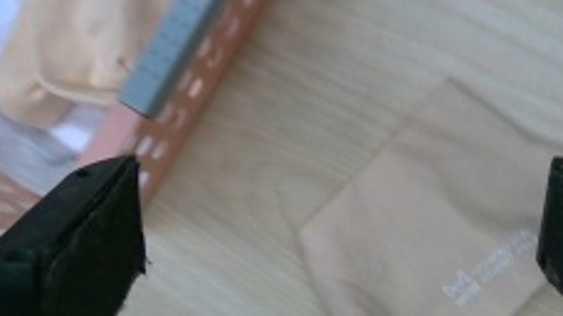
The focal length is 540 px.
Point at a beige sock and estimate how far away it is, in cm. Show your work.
Location: (418, 243)
Edge pixels: (364, 168), (513, 313)
Apparent span = √((513 - 364)² + (313 - 168)²) = 208 px
Actual span ≈ 8.4 cm
Depth = focal length × actual span / apparent span = 540 × 8.4 / 208 = 21.8 cm
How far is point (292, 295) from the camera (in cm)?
23.0
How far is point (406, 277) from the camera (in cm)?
22.3
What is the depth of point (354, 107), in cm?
23.6
